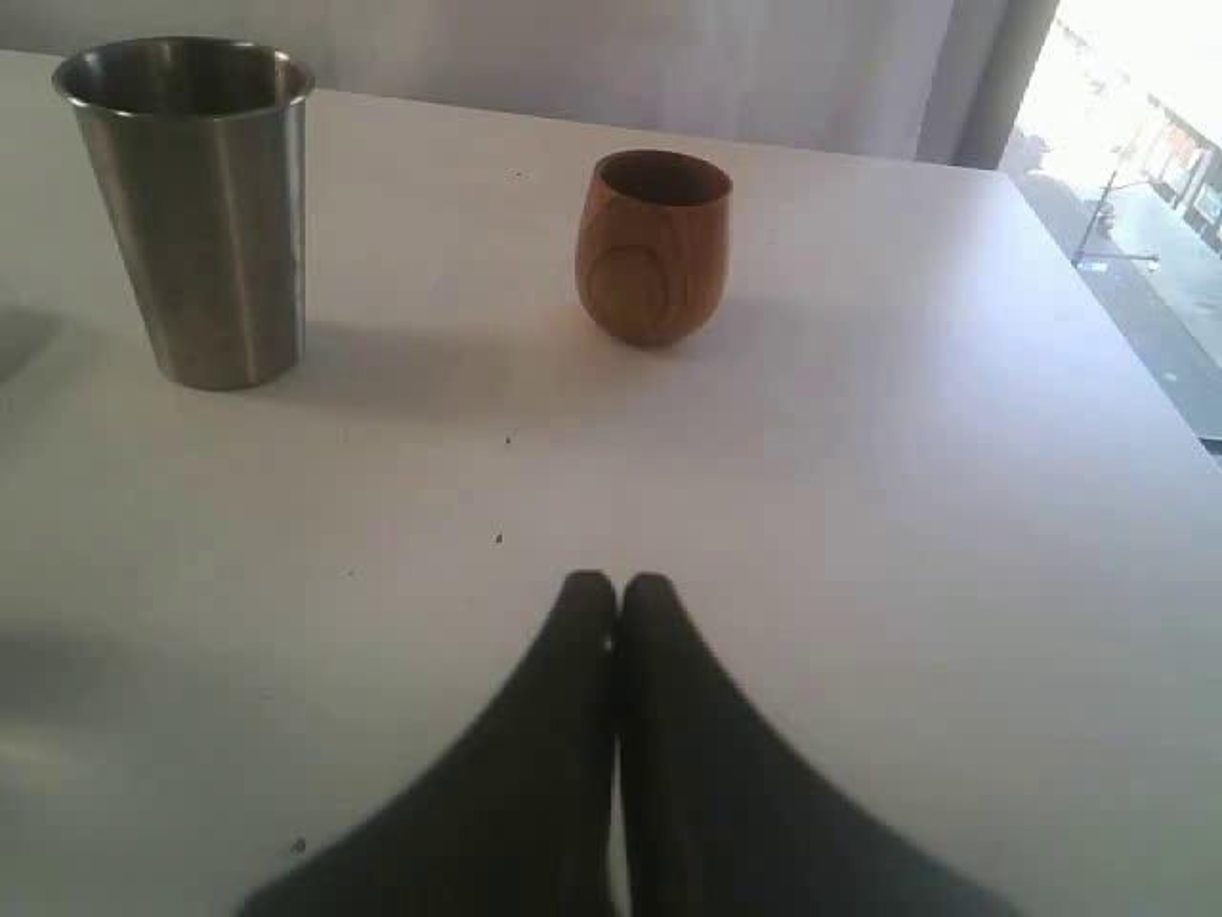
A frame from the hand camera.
[request] How far does the wooden cup lie from the point of view of this shot?
a) 17.5 cm
b) 27.0 cm
c) 11.3 cm
d) 41.6 cm
[reply] d
[request] Determine whether the wooden cup is wider than 5 cm.
a) Yes
b) No
[reply] a
[request] So how far away from us is the steel tumbler in this picture?
a) 33.5 cm
b) 17.9 cm
[reply] a
